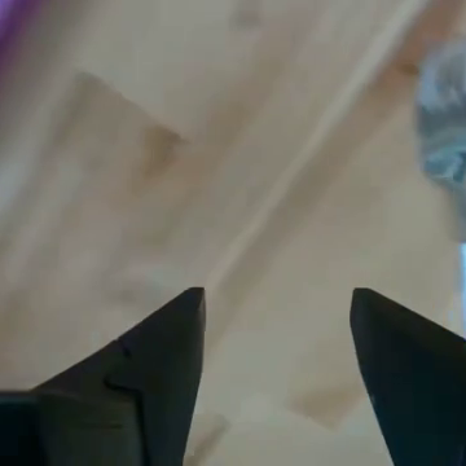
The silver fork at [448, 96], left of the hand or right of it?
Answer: Right.
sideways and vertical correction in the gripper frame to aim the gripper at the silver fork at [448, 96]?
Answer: 2.7 inches to the right, 2.0 inches up.
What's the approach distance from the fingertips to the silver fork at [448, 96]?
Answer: 3.1 inches.
